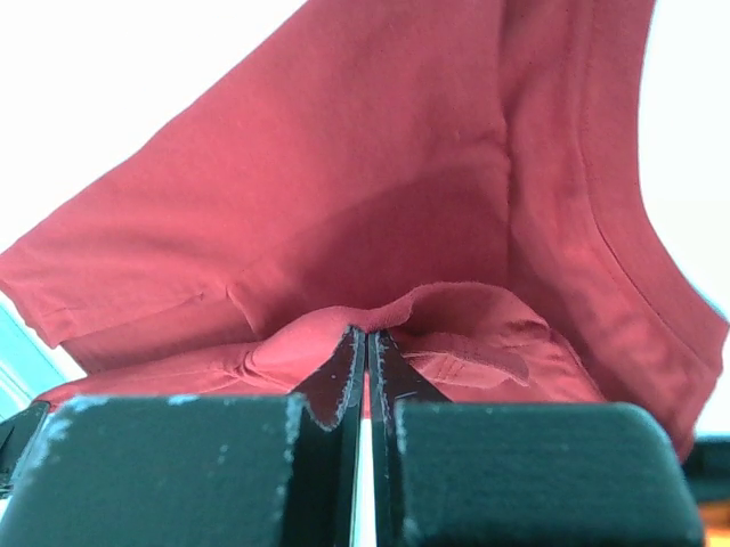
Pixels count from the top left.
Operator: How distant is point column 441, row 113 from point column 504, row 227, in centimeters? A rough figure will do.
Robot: 5 cm.
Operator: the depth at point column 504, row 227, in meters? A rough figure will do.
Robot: 0.18 m.
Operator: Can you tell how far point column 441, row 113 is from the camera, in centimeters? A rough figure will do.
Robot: 17 cm.
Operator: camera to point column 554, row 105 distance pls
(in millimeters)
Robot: 157 mm.
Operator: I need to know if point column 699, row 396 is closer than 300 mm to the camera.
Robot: Yes.
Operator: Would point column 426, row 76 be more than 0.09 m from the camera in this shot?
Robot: Yes.
